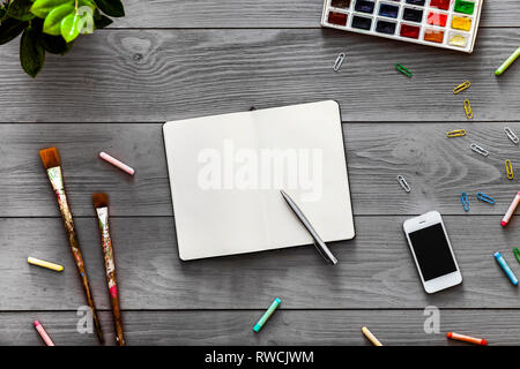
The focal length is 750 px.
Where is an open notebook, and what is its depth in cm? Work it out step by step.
Pixel: (255, 177)
Endpoints: (172, 195), (346, 163)
Apparent size = √((346 - 172)² + (195 - 163)²) = 177 px
Real size ≈ 26.4 cm
Distance = focal length × real size / apparent size = 750 × 26.4 / 177 = 111.9 cm
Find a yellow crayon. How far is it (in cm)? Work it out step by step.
Pixel: (44, 264)
Endpoints: (27, 258), (62, 269)
Apparent size = √((62 - 27)² + (269 - 258)²) = 37 px
Real size ≈ 5.6 cm
Distance = focal length × real size / apparent size = 750 × 5.6 / 37 = 113.5 cm
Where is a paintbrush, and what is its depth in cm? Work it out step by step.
Pixel: (69, 224)
Endpoints: (49, 150), (102, 341)
Apparent size = √((102 - 49)² + (341 - 150)²) = 198 px
Real size ≈ 29.7 cm
Distance = focal length × real size / apparent size = 750 × 29.7 / 198 = 112.5 cm
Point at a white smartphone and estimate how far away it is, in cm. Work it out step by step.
Pixel: (432, 251)
Endpoints: (420, 216), (445, 287)
Apparent size = √((445 - 420)² + (287 - 216)²) = 75 px
Real size ≈ 11.3 cm
Distance = focal length × real size / apparent size = 750 × 11.3 / 75 = 113.0 cm
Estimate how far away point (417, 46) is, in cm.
112.4
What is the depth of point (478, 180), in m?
1.125
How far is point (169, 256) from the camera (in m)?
1.121
